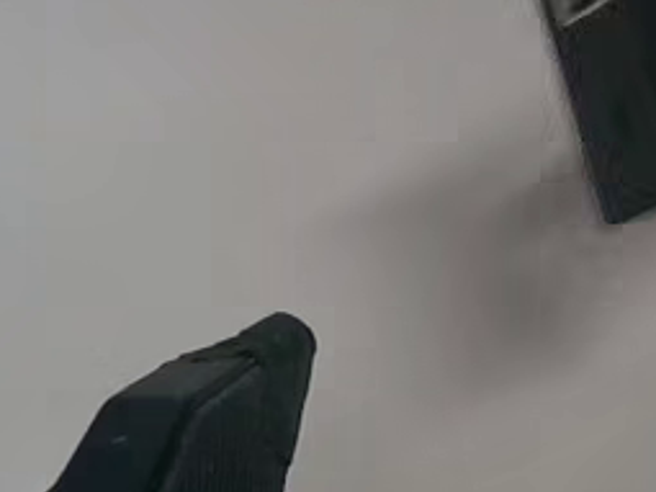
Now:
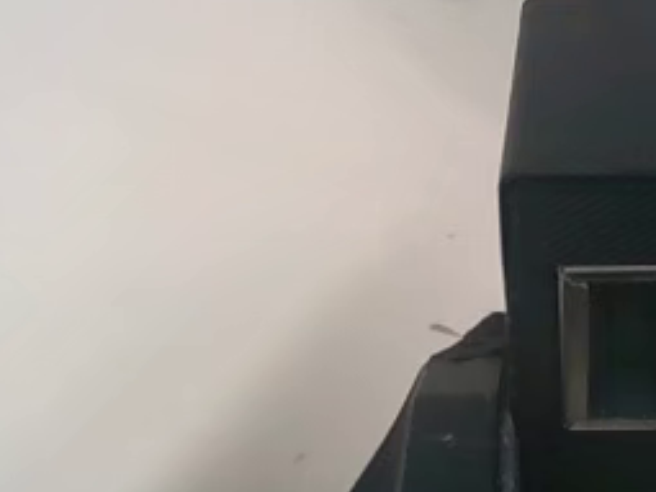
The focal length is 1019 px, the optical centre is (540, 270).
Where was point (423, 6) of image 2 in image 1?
out of view
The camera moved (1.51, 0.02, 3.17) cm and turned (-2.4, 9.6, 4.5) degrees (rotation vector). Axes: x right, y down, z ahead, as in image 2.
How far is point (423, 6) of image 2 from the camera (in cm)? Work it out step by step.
Same point in image 1: out of view, so can't triangulate
Estimated depth ~ 32.2 cm
